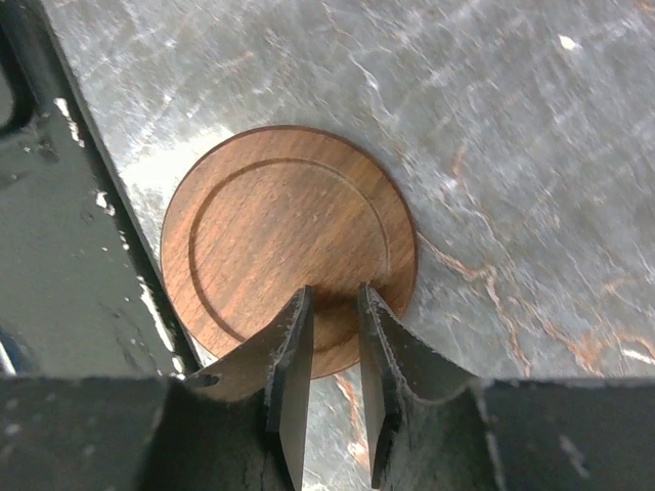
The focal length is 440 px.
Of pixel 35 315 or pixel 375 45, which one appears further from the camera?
pixel 35 315

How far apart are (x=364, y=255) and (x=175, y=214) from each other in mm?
66

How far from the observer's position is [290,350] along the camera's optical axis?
9.1 cm

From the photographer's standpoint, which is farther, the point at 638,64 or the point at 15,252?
the point at 15,252

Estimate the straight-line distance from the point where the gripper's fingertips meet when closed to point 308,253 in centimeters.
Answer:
1.8

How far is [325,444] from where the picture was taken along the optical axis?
0.553 feet

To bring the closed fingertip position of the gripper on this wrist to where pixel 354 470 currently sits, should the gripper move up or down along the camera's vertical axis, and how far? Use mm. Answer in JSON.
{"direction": "down", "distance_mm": 69}

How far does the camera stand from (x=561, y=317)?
6.06 inches

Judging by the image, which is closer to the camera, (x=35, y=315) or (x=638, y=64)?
(x=638, y=64)

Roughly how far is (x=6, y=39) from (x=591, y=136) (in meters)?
0.203

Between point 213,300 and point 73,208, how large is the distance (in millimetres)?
62

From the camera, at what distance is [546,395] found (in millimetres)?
33

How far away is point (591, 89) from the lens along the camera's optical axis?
0.468ft

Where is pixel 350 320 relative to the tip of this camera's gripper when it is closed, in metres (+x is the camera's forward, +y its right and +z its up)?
(0.007, 0.005, -0.009)

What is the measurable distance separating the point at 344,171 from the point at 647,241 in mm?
107

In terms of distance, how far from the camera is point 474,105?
0.481 ft

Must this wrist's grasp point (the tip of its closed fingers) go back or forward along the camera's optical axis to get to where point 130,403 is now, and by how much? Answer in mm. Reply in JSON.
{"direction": "back", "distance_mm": 116}

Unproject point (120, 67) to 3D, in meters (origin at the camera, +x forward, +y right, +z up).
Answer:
(0.155, -0.072, 0.062)

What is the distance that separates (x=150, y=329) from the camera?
16.7cm

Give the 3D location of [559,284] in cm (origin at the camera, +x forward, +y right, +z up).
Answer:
(15.2, 8.2, -1.4)

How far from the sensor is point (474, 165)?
0.490 feet

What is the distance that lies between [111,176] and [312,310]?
88 millimetres

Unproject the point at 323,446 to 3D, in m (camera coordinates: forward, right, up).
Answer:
(0.169, -0.001, -0.077)

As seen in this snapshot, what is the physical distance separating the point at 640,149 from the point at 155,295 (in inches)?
6.99

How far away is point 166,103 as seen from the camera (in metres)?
0.156
